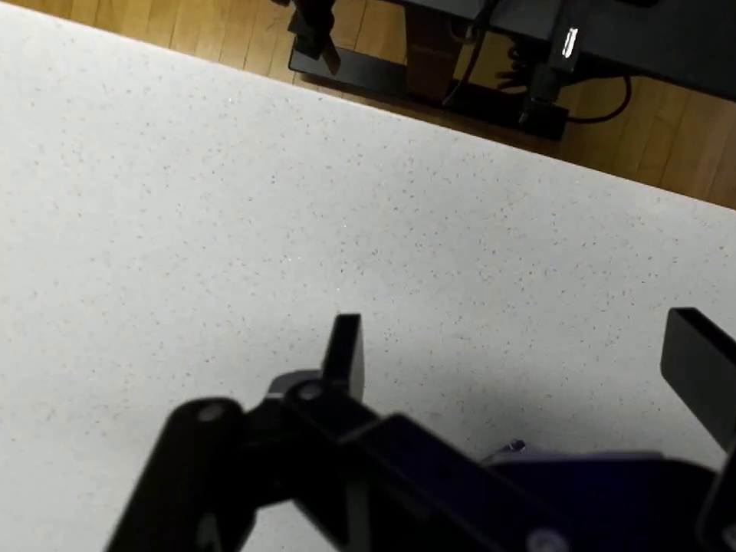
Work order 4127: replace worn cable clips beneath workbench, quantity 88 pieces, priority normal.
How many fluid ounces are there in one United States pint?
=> There are 16 fluid ounces in one United States pint.
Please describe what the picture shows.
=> The picture shows black gripper parts above a pale speckled surface, with wooden flooring and dark equipment with cables visible beyond its edge.
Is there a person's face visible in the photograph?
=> No, there is no face visible in the photograph.
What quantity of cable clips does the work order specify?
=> 88 pieces
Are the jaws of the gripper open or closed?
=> Open
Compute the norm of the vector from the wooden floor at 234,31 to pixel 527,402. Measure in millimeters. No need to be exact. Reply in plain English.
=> I'd say 1134mm.
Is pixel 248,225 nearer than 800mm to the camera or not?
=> yes
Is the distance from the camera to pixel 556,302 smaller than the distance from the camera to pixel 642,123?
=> yes
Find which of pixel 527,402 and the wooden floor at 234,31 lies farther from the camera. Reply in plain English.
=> I think the wooden floor at 234,31.
